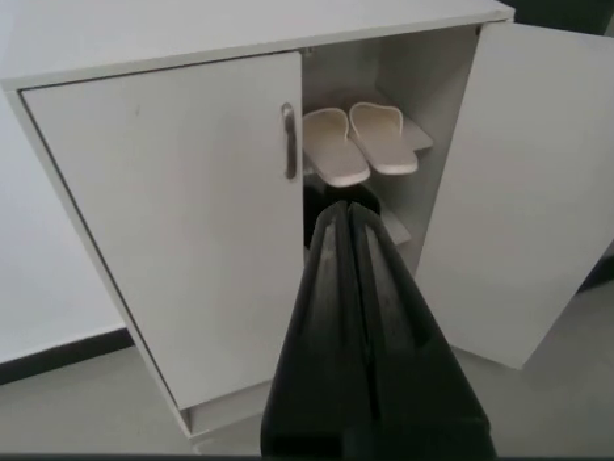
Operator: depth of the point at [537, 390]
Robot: 99.9 centimeters.
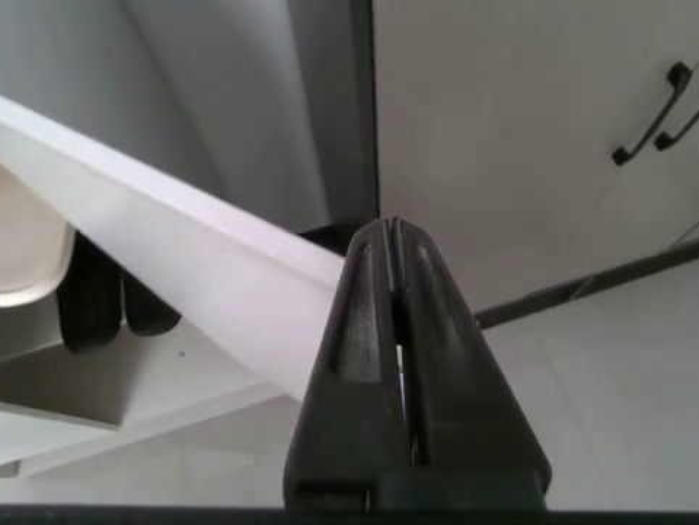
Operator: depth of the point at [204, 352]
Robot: 87.1 centimeters.
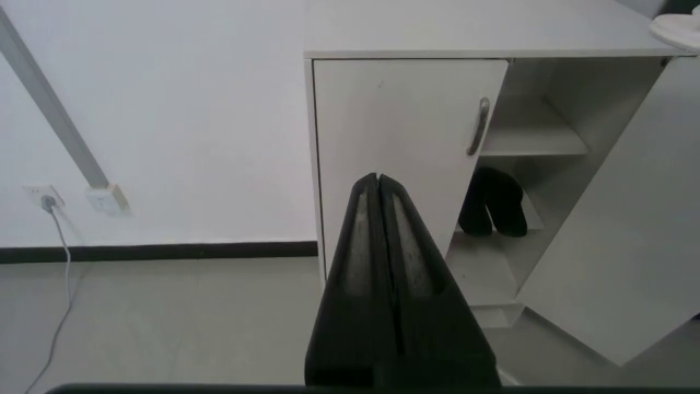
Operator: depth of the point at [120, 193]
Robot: 96.2 centimeters.
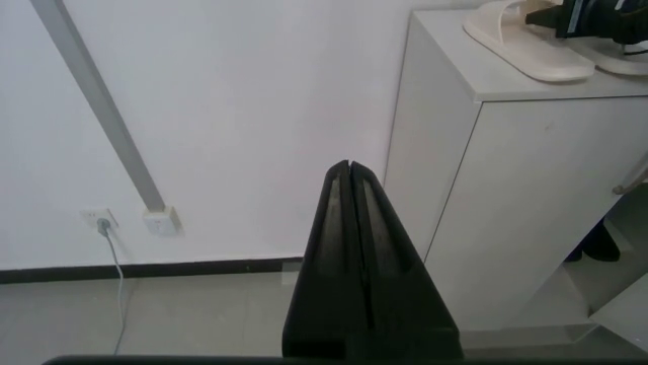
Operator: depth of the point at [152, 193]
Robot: 79.6 centimeters.
